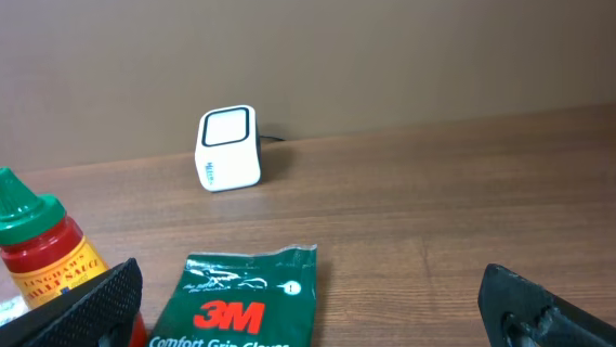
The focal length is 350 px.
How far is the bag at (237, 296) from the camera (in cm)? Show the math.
Actual size ≈ 13.1 cm
Edge pixels: (172, 296), (315, 296)
Apparent size = 315 − 172 = 143 px
Distance = focal length × actual size ÷ apparent size = 350 × 13.1 ÷ 143 = 32.1 cm
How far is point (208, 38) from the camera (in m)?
0.572
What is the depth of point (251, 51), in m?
0.578
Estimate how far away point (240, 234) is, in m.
0.419
